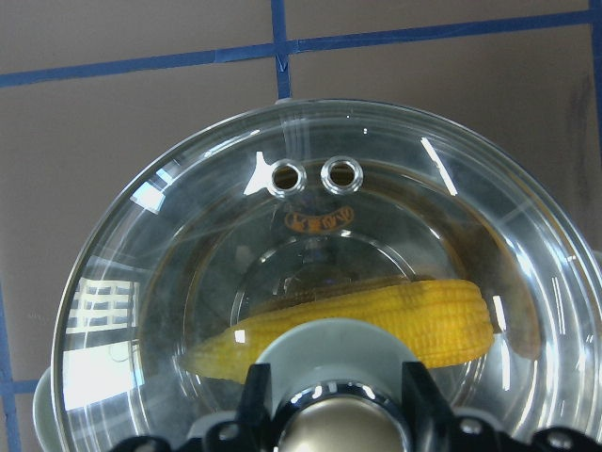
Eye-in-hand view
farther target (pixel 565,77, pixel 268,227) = Pixel 565,77
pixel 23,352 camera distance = 34 centimeters
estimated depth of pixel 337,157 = 23 centimeters
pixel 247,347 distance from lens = 25 centimeters
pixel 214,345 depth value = 25 centimeters
